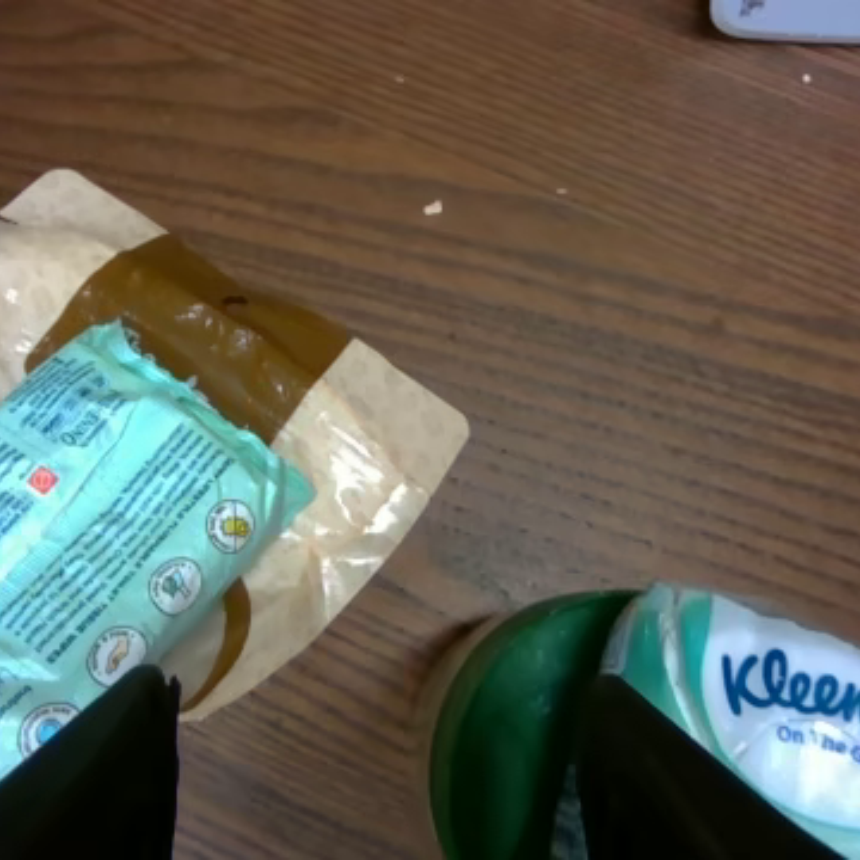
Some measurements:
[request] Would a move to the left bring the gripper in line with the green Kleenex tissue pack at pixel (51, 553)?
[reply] Yes.
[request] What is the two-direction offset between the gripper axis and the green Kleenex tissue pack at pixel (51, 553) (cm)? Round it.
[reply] 8 cm to the left; 3 cm down.
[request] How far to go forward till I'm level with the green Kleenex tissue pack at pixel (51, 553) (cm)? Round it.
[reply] Around 7 cm.
